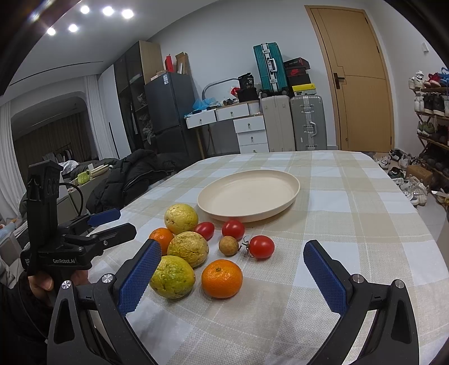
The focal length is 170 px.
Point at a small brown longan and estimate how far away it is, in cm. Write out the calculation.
Position in the image: (229, 246)
Opposite edges: (221, 238), (236, 253)
Size in the image = sqrt((236 - 221)^2 + (253 - 238)^2) = 21 px
Actual size ≈ 2.7 cm
Depth = focal length * actual size / size in the image = 170 * 2.7 / 21 = 21.9 cm
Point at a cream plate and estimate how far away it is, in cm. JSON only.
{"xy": [292, 182], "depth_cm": 34.4}
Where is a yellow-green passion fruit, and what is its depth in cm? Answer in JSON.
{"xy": [173, 276], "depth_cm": 14.8}
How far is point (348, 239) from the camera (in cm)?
19.0
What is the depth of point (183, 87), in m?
2.087
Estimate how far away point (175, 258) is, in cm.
16.7
